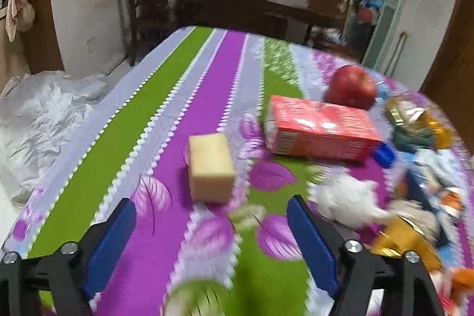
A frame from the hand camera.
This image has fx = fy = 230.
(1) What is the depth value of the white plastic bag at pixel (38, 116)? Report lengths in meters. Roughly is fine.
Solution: Approx. 0.88 m.
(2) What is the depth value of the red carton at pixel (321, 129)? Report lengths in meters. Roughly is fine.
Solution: Approx. 0.22 m.
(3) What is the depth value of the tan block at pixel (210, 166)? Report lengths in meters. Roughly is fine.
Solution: Approx. 0.18 m.
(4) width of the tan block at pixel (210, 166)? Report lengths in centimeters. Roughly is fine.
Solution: Approx. 4 cm.
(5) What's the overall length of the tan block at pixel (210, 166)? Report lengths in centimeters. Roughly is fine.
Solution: Approx. 6 cm.
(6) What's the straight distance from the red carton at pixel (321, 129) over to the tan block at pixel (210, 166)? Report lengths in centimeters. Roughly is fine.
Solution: Approx. 13 cm.
